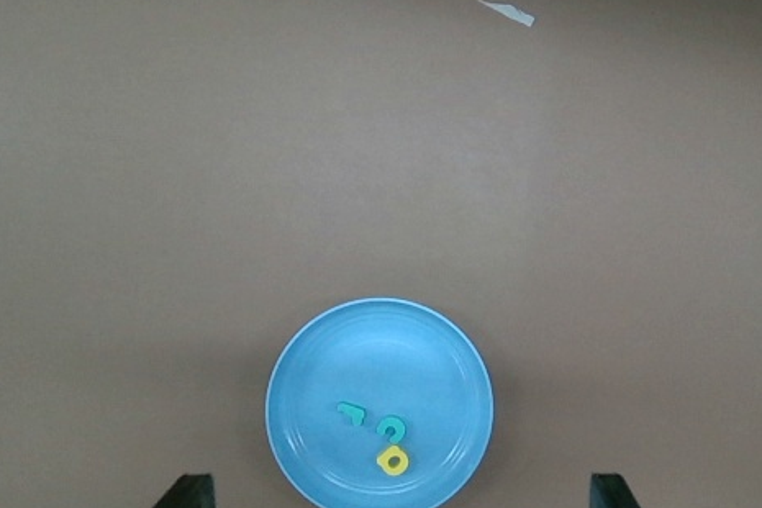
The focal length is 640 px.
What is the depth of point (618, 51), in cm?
58.8
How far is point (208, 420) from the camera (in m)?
0.569
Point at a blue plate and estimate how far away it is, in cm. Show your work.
Location: (379, 405)
Opposite edges: (266, 410), (492, 410)
Apparent span = 492 − 266 = 226 px
True span ≈ 19.8 cm
Depth = focal length × true span / apparent span = 640 × 19.8 / 226 = 56.1 cm
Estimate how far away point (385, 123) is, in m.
0.576
